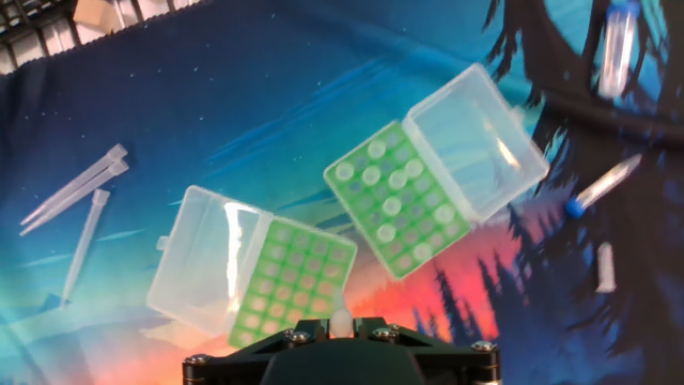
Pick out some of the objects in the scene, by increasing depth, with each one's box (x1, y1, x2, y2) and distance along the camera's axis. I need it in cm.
- small clear plastic tube: [598, 1, 640, 98]; 56.6 cm
- small clear plastic tube: [60, 189, 110, 307]; 57.9 cm
- small clear plastic tube: [595, 243, 617, 293]; 58.7 cm

